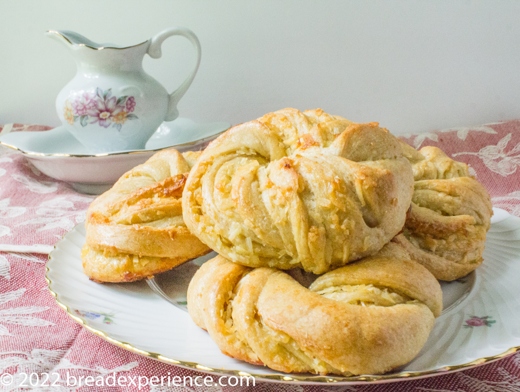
point x=368, y=71 compared to point x=292, y=256, nearer:
Point x=292, y=256.
the white porcelain pitcher camera distance:
414 mm.
closer: point x=62, y=138 or point x=356, y=216:
Point x=356, y=216.
